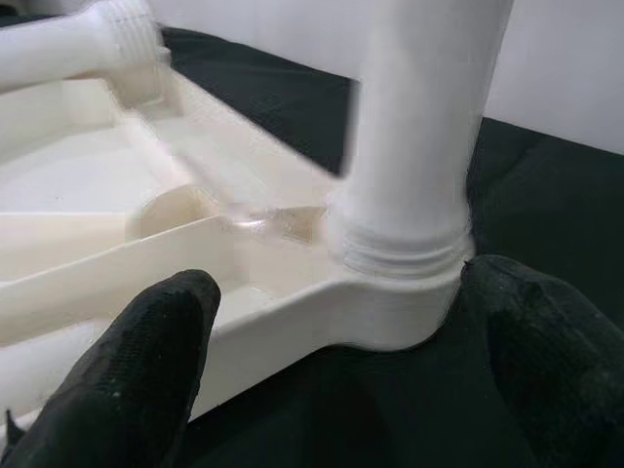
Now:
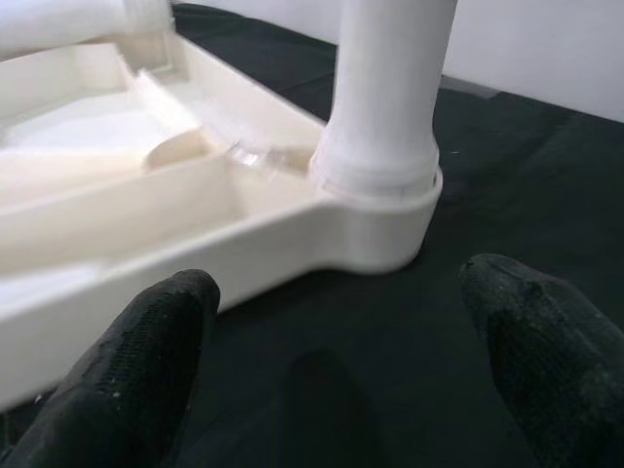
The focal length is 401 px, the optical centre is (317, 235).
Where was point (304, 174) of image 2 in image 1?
[315, 240]
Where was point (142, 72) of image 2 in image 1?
[133, 112]
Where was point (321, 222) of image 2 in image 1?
[336, 302]
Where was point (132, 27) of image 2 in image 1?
[123, 62]
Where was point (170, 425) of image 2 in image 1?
on the gripper
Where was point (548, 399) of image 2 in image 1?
on the gripper
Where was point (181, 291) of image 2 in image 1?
on the gripper
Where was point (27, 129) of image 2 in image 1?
[7, 171]
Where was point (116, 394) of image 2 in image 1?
on the gripper
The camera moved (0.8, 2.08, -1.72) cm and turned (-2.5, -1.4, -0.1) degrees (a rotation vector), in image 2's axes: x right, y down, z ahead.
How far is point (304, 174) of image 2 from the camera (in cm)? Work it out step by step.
In image 1: (315, 240)
Lens distortion: small
With the camera's turn undone = (315, 240) rotated by (2.5, 1.4, 0.1) degrees = (325, 223)
Parallax in y = 223 - 174 = 49 px
Pixels from centre = 223 - 235 = -12 px
Depth = (focal length * move down - pixels from centre * move ahead) / parallax = (401 * 2.08 - (-12) * (-1.72)) / 49 = (834.08 - 20.64) / 49 = 813.44 / 49 = 16.6 cm
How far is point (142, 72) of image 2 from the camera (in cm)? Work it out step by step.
In image 1: (133, 112)
Lens distortion: small
With the camera's turn undone = (133, 112) rotated by (2.5, 1.4, 0.1) degrees = (142, 94)
Parallax in y = 94 - 72 = 22 px
Pixels from centre = 94 - 235 = -141 px
Depth = (focal length * move down - pixels from centre * move ahead) / parallax = (401 * 2.08 - (-141) * (-1.72)) / 22 = (834.08 - 242.52) / 22 = 591.56 / 22 = 26.9 cm
